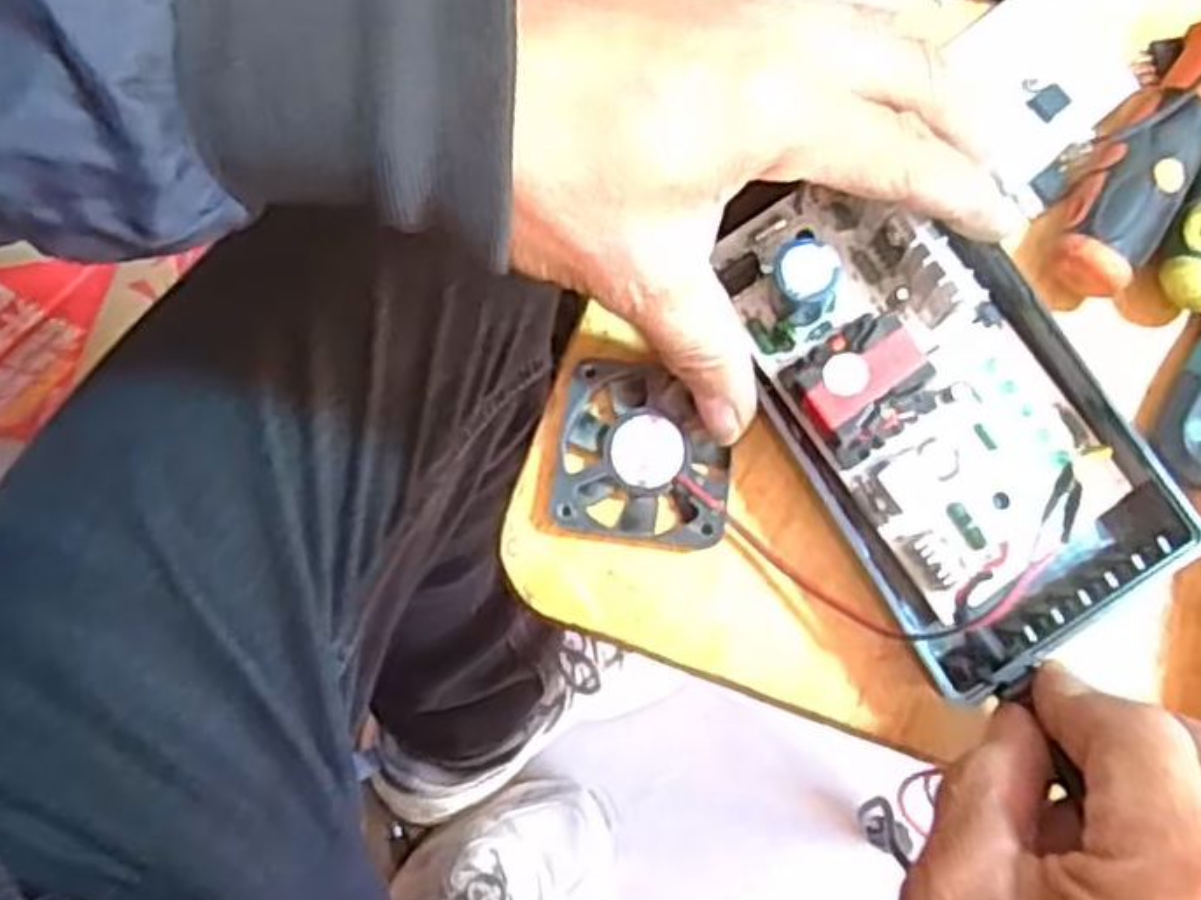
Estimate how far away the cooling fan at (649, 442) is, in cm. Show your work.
Opposite edges: (637, 361), (637, 543)
Real span ≈ 5.3 cm
Apparent span = 543 - 361 = 182 px
Focal length ≈ 1140 px
Distance = focal length × real span / apparent span = 1140 × 5.3 / 182 = 33.2 cm
